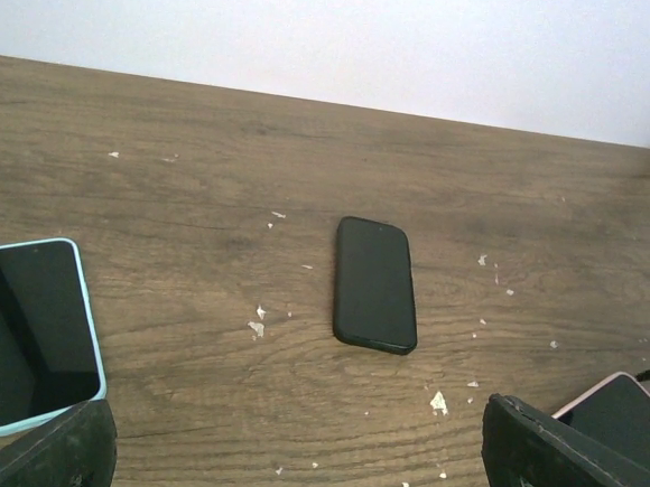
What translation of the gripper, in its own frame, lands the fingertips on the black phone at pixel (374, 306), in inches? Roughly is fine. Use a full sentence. It's 3 in to the right, 5 in down and 11 in forward in the gripper's frame.
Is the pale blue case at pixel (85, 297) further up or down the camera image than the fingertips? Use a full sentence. The pale blue case at pixel (85, 297) is further up in the camera image.
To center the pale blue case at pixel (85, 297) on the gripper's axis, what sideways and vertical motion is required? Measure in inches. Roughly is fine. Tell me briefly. It's 6 in to the left and 4 in down.
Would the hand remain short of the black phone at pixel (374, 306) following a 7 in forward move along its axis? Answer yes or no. Yes.
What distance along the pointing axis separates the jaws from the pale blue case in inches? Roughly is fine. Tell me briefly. About 9 in, forward only.
